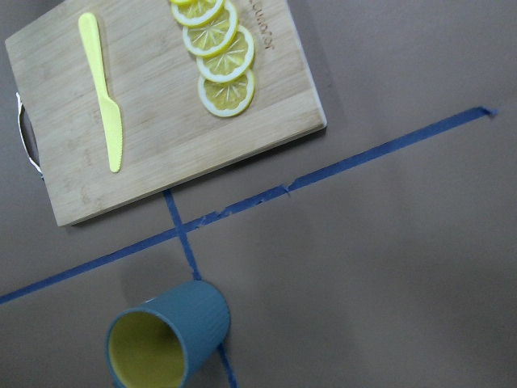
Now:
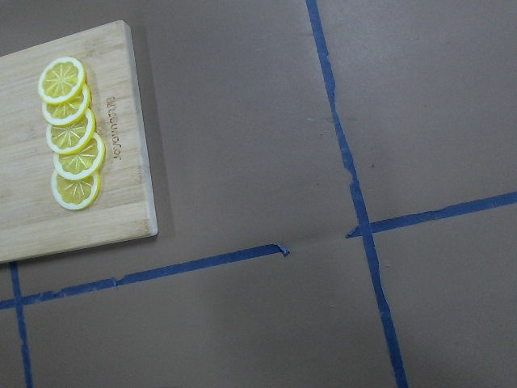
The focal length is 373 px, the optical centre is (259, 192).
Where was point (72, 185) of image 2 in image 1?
[223, 89]
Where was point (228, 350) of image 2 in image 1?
[436, 237]
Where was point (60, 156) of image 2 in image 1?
[204, 59]
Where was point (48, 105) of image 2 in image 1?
[179, 6]
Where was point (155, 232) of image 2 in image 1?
[325, 123]
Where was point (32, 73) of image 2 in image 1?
out of view
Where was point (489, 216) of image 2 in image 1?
out of view
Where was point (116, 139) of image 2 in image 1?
[264, 27]
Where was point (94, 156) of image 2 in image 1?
[244, 50]
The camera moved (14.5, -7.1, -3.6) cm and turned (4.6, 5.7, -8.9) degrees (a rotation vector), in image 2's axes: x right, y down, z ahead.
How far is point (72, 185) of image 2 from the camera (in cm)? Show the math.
Same point in image 1: (223, 89)
Lens distortion: small
With the camera's turn undone = (223, 89) rotated by (-4.6, -5.7, 8.9) degrees = (200, 112)
Disparity in x = 200 - 72 = 128 px
Pixels from centre = 200 - 259 = -59 px
Depth = (focal length * move right - pixels from centre * move ahead) / disparity = (373 * 14.5 - (-59) * (-3.6)) / 128 = (5408.5 - 212.4) / 128 = 5196.1 / 128 = 40.6 cm
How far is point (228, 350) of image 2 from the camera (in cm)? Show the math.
Same point in image 1: (436, 237)
Lens distortion: small
With the camera's turn undone = (436, 237) rotated by (-4.6, -5.7, 8.9) degrees = (384, 289)
Disparity in x = 384 - 228 = 156 px
Pixels from centre = 384 - 259 = 125 px
Depth = (focal length * move right - pixels from centre * move ahead) / disparity = (373 * 14.5 - 125 * (-3.6)) / 156 = (5408.5 - (-450)) / 156 = 5858.5 / 156 = 37.6 cm
